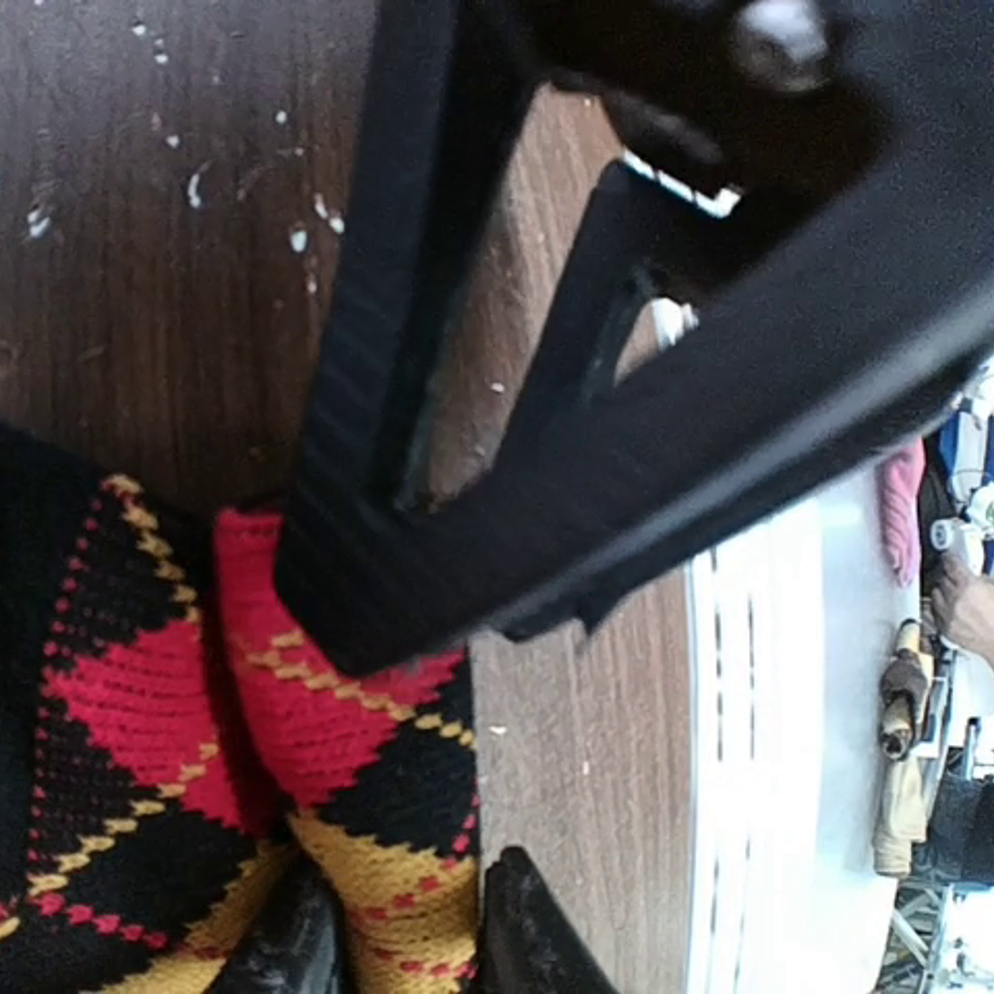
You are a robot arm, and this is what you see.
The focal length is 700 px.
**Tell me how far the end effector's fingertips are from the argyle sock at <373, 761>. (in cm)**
3 cm

